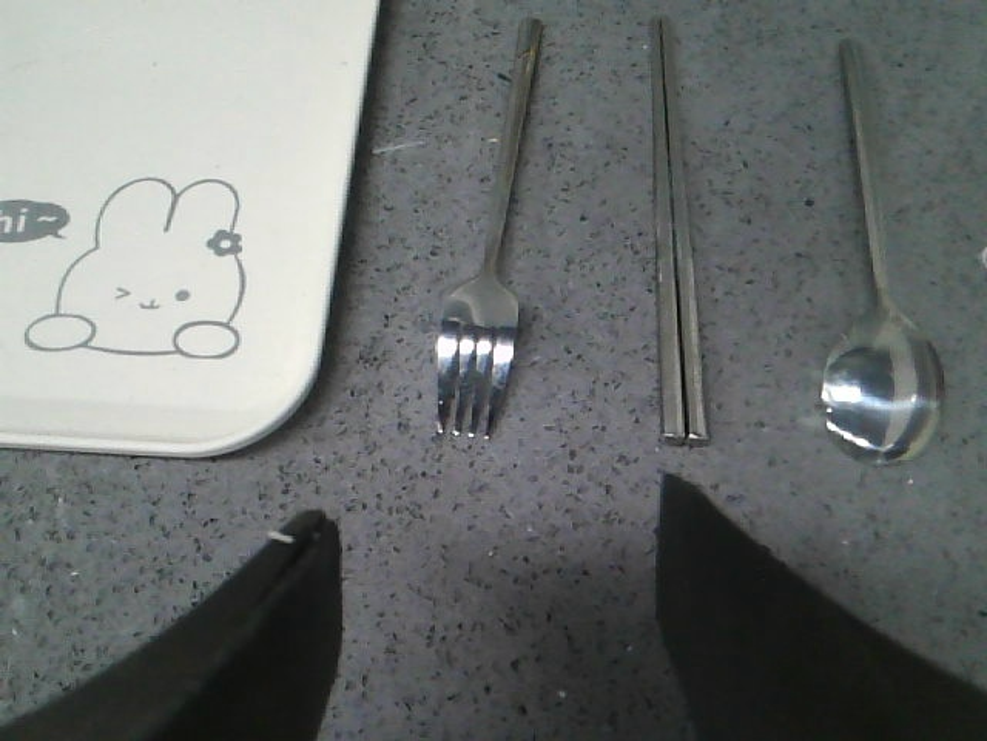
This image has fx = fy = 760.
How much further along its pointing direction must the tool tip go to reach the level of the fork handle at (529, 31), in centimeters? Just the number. 24.2
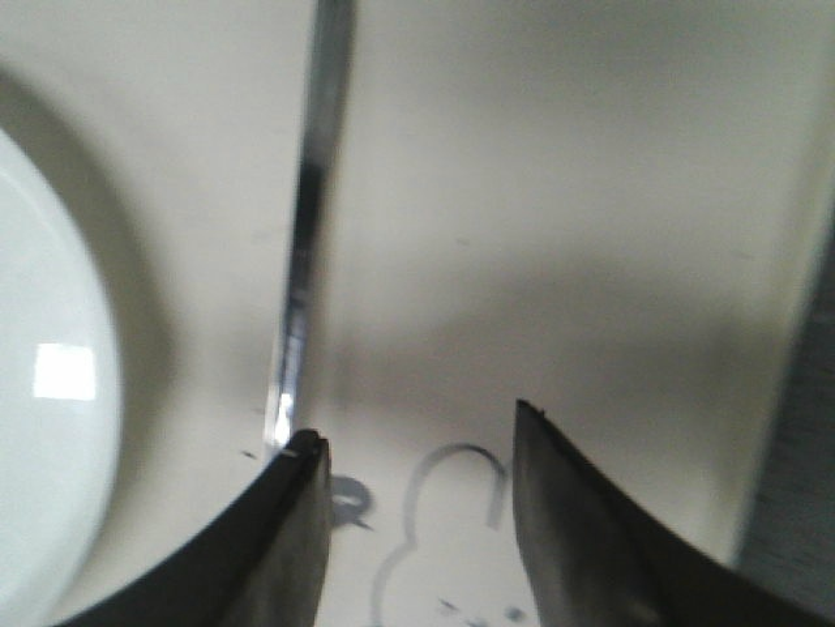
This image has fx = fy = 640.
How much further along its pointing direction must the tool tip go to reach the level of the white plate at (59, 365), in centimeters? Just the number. 5.5
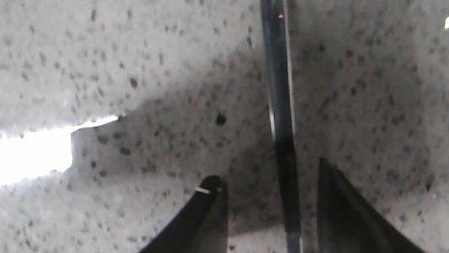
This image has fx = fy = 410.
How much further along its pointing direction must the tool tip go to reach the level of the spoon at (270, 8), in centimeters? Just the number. 2.0
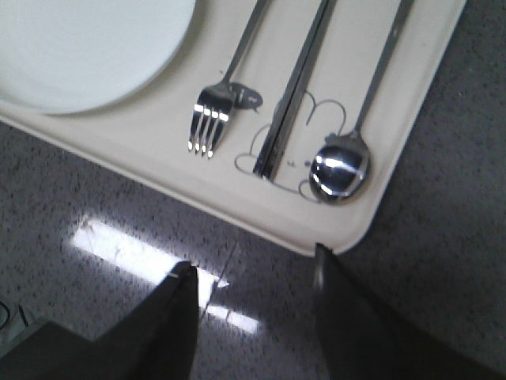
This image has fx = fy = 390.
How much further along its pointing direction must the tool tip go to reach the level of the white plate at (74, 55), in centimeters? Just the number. 20.1
